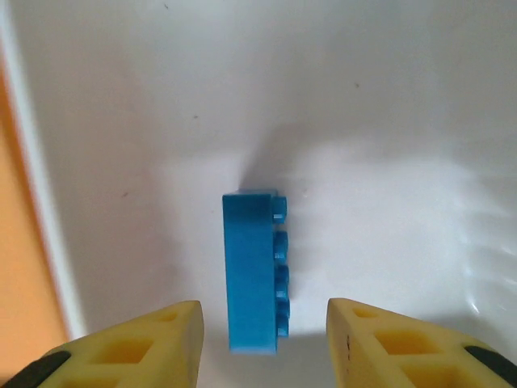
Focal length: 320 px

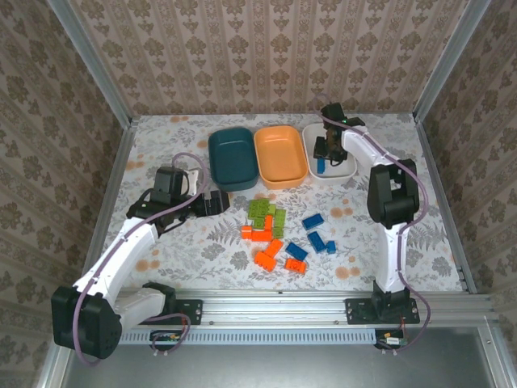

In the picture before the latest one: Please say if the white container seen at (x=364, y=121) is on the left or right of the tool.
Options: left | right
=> right
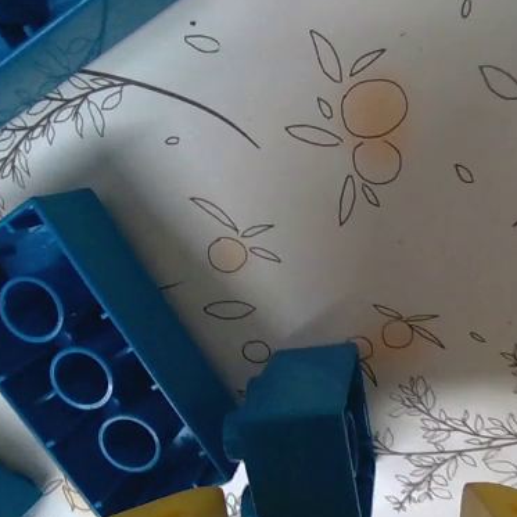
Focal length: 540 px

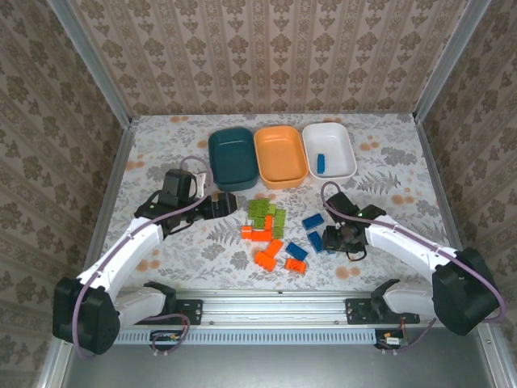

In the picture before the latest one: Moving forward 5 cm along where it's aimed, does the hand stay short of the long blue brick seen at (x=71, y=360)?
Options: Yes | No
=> No
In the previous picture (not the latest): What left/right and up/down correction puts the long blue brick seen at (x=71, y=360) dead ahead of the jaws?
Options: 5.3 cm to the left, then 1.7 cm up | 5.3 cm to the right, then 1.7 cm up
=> 5.3 cm to the left, then 1.7 cm up
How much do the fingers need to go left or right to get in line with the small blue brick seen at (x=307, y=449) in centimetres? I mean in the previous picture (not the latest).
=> 0.6 cm to the left
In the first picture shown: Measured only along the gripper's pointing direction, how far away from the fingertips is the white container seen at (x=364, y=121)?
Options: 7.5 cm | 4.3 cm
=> 7.5 cm
